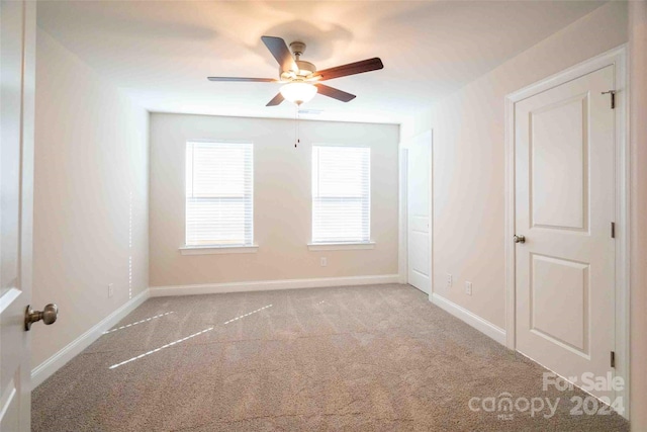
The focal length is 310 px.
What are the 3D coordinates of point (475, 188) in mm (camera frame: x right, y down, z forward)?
(1538, -276, 3102)

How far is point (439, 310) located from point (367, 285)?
1.25 metres

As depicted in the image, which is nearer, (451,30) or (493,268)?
(451,30)

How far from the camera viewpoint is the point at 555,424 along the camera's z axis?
5.72 feet

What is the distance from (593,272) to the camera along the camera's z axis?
1.98 metres

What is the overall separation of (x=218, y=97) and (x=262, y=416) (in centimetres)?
320

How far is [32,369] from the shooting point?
6.75ft

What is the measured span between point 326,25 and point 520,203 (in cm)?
207

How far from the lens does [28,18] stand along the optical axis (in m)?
0.86

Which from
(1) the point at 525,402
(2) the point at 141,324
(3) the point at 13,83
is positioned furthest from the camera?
(2) the point at 141,324

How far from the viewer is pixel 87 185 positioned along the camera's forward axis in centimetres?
272

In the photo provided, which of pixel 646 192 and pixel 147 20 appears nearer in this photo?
pixel 646 192

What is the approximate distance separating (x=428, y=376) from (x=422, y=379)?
0.22ft

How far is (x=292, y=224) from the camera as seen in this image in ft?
14.9

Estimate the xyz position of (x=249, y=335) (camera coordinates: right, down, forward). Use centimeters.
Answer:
(-71, 113, 292)

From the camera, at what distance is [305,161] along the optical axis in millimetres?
4555

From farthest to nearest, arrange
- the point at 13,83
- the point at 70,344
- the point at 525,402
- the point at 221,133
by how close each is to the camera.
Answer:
1. the point at 221,133
2. the point at 70,344
3. the point at 525,402
4. the point at 13,83

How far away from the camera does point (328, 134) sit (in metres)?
4.62

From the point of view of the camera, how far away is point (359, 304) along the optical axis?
3824 millimetres

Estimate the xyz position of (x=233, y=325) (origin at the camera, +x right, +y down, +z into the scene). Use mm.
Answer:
(-934, 1127, 3166)

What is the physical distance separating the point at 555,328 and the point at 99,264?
3.92m

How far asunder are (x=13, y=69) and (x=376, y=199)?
4325 mm

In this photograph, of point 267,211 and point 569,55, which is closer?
point 569,55
